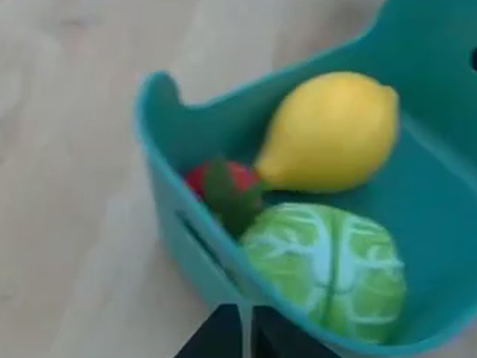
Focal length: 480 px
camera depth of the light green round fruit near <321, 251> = 13.9 cm.
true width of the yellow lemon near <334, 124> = 4.3 cm.
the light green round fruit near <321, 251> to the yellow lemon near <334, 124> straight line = 5.0 cm.
